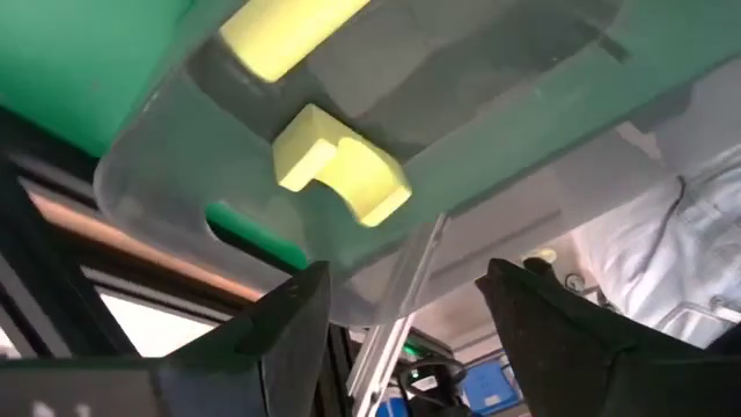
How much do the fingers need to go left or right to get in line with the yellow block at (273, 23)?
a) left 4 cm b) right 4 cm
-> a
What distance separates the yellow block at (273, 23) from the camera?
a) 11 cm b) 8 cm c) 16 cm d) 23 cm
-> a
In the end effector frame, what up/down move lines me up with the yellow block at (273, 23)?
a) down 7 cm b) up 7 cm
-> b
